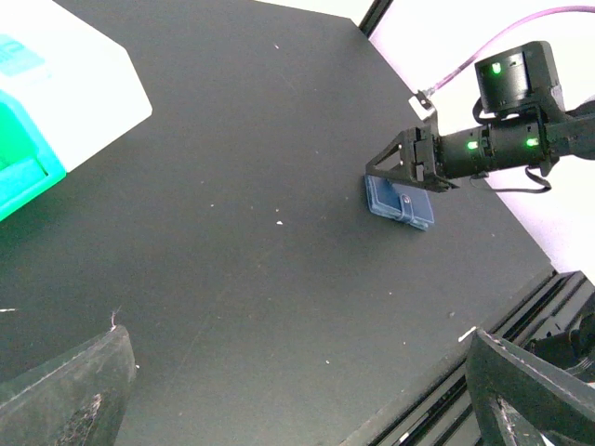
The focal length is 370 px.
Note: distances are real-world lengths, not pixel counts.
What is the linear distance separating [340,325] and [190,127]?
29.2cm

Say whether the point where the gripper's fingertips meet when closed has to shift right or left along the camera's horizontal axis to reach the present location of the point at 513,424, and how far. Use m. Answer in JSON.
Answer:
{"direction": "right", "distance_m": 0.047}

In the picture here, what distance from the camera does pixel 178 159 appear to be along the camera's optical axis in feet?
1.341

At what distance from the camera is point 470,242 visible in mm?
577

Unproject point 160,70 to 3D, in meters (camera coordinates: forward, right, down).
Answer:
(0.475, -0.181, -0.204)

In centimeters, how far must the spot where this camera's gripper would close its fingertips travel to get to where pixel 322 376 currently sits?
27.5

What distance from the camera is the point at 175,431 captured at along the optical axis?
0.271m

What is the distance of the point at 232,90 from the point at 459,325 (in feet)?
1.458

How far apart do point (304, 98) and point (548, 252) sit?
577 millimetres

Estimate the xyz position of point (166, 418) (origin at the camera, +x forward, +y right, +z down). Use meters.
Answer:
(0.273, -0.099, 0.145)

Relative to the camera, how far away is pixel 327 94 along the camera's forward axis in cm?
62.7

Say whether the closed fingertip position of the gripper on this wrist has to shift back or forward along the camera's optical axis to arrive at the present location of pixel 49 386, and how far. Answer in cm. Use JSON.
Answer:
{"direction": "back", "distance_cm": 3.1}

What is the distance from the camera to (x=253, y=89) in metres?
0.543

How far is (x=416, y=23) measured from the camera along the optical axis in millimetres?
835

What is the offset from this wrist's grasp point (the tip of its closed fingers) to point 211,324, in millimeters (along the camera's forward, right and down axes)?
(230, -78, 55)

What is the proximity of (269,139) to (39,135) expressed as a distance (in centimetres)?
26.8

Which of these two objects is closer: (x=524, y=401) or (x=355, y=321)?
(x=524, y=401)

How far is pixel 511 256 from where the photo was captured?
61.1 centimetres

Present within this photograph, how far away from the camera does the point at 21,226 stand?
11.77 inches

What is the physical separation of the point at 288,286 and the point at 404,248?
0.644 ft

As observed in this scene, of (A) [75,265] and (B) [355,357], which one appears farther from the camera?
(B) [355,357]

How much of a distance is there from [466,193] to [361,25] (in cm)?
53.8

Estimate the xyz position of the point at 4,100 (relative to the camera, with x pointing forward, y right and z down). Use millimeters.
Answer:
(272, -222, -94)

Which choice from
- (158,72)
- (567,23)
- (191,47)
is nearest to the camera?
(158,72)

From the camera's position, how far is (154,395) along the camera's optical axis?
0.910 feet

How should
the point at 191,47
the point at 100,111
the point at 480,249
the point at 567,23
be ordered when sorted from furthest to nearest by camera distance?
1. the point at 567,23
2. the point at 480,249
3. the point at 191,47
4. the point at 100,111

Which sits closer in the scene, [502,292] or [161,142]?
[161,142]
